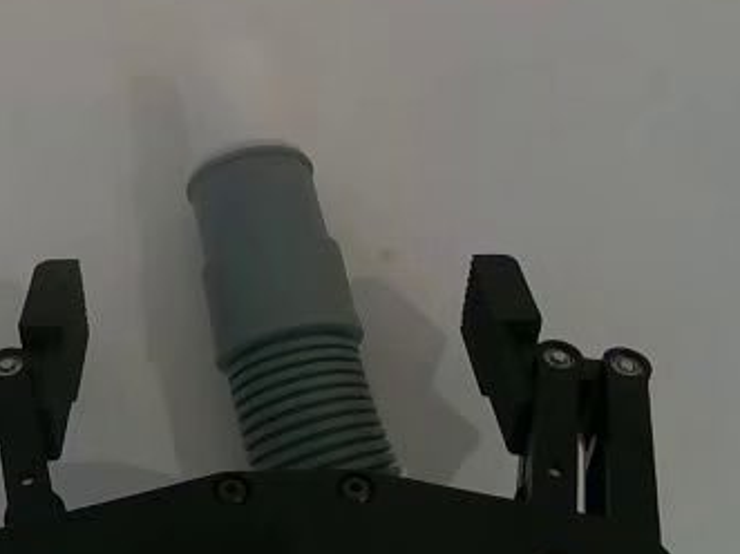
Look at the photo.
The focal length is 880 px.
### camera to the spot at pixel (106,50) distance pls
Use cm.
21.0 centimetres

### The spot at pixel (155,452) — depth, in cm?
17.5 centimetres

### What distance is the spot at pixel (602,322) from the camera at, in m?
0.193 metres

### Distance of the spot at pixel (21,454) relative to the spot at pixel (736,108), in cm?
18.0 centimetres

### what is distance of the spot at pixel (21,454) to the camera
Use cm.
13.0 centimetres

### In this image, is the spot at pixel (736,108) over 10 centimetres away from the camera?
yep

